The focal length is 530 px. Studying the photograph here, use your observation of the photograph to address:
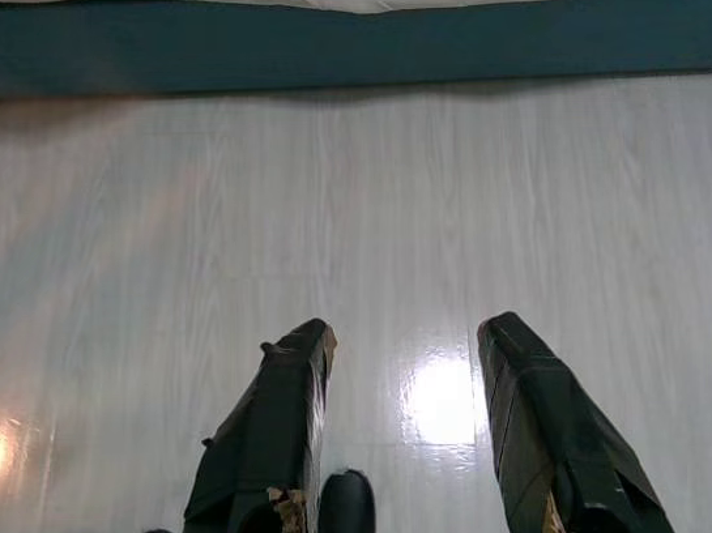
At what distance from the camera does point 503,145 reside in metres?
0.78

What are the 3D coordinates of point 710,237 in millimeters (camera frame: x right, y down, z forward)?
(489, -41, 725)

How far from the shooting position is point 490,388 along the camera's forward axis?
9.7 cm

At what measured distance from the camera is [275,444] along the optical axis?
6.8cm

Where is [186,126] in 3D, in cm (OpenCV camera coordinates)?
(-26.6, -21.9, 82.2)

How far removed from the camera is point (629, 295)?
0.70 metres

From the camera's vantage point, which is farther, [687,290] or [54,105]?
[54,105]

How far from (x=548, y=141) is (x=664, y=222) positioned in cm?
19.7

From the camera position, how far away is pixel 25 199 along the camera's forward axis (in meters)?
0.82

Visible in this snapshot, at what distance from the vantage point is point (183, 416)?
26.41 inches

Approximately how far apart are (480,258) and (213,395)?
0.40 meters

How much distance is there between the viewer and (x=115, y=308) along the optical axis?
0.73m

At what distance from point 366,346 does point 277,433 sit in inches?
24.72

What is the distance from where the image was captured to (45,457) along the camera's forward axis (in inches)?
26.23

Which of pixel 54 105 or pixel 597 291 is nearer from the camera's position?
pixel 597 291

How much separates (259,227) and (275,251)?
1.73 inches

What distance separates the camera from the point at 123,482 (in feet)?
2.12

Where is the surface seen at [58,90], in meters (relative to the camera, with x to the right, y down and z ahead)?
(-0.482, -0.284, 0.846)

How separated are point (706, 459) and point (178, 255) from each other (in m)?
0.74

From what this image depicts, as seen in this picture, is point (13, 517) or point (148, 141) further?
point (148, 141)

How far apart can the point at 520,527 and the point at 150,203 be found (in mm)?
793
